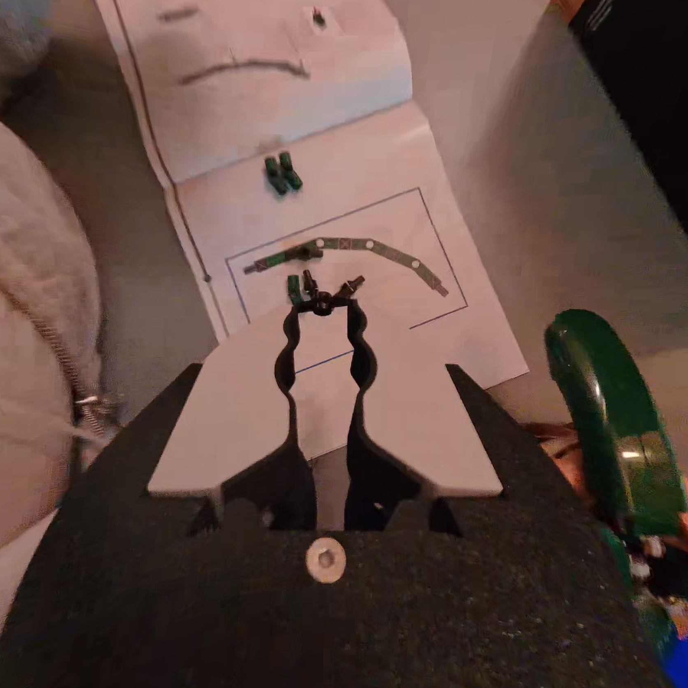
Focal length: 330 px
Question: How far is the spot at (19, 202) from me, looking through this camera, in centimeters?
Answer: 13.2 centimeters

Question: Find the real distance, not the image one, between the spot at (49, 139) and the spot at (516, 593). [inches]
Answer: 12.6 inches

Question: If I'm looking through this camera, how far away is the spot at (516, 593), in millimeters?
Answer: 49 millimeters

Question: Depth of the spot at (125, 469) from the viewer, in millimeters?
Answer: 64 millimeters

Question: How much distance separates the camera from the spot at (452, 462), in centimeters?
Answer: 7.0 centimeters

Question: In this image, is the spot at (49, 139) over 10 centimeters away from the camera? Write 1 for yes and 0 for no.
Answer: 1

